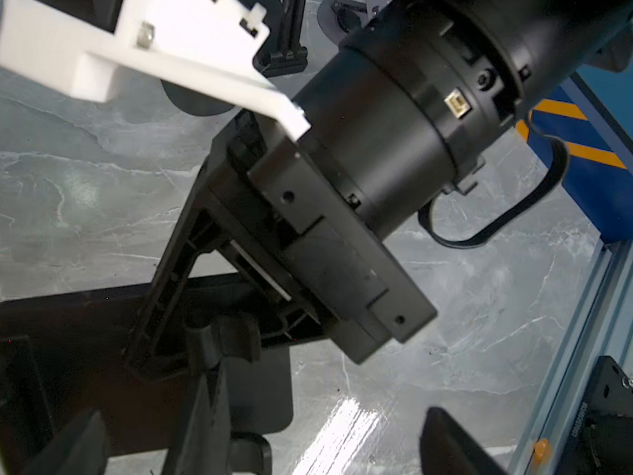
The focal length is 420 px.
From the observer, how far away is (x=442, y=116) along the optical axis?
12.4 cm

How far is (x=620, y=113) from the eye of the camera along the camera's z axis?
1.965 ft

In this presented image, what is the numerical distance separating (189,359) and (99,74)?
0.096 meters

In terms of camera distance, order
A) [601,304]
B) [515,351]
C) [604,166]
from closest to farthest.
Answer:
1. [515,351]
2. [601,304]
3. [604,166]

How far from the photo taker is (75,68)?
0.105 m

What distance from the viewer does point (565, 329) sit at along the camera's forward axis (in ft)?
1.840

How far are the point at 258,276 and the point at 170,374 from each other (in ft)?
0.177

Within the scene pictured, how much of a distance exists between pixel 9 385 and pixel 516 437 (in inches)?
18.88

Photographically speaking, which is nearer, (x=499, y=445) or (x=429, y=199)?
(x=429, y=199)

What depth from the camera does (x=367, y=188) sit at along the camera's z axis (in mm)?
126

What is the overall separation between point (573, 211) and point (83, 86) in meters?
0.680

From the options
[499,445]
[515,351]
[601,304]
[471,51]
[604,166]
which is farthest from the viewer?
[604,166]

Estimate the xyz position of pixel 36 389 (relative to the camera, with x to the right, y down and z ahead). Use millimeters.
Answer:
(-105, 53, 149)

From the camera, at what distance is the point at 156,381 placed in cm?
15.9

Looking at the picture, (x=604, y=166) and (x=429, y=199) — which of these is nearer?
(x=429, y=199)

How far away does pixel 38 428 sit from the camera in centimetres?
14.8

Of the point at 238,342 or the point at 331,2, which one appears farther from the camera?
the point at 331,2

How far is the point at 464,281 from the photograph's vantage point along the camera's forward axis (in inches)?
19.72

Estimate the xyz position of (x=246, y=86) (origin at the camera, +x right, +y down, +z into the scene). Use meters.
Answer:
(-0.020, -0.039, 0.110)

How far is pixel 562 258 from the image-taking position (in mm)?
597

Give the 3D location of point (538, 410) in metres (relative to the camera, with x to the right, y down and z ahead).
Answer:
(0.235, 0.172, 0.502)

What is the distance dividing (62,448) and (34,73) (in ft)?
0.295

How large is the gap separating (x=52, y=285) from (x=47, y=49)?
0.243 metres
